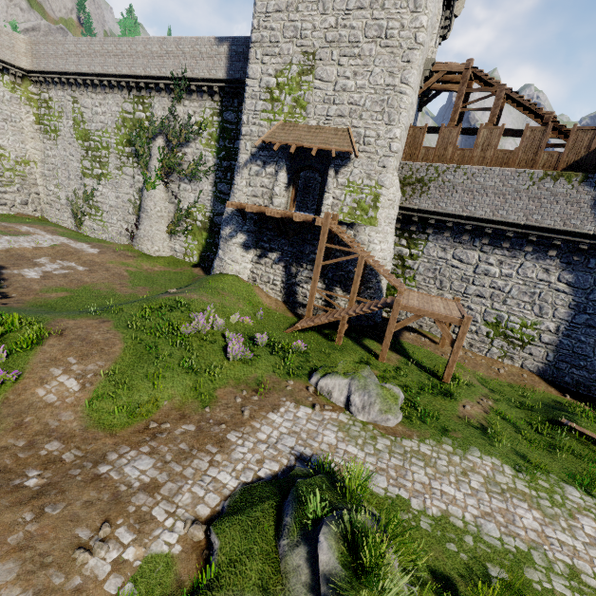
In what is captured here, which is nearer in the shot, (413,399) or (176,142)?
(413,399)

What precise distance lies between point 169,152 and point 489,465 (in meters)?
28.4

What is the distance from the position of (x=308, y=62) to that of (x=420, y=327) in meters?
16.9

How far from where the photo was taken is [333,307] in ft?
61.4

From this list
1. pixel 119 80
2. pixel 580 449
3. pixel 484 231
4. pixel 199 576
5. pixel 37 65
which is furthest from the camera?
pixel 37 65

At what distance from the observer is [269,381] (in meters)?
12.0

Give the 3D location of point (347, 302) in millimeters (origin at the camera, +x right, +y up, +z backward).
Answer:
(3035, -270, -18384)

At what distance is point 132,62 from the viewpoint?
23.9 metres

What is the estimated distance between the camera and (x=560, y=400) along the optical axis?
47.6 feet

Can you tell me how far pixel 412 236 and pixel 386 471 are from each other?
14336 millimetres

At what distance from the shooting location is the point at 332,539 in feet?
17.6

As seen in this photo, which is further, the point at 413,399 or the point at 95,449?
the point at 413,399

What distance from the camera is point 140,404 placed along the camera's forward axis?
9358mm

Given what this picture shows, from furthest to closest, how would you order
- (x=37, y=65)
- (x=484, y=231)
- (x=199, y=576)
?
(x=37, y=65), (x=484, y=231), (x=199, y=576)

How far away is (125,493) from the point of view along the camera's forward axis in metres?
6.67

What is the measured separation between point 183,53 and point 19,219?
2096 cm

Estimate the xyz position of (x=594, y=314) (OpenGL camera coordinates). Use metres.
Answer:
(14.35, -0.81, -14.58)

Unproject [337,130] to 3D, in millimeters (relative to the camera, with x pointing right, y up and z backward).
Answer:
(2223, 9383, -17051)

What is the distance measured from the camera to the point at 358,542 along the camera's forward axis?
5.36 m

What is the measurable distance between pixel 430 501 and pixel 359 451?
220 cm

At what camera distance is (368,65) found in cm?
1596

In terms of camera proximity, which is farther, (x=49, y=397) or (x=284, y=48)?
(x=284, y=48)

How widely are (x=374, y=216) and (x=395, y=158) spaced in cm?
324
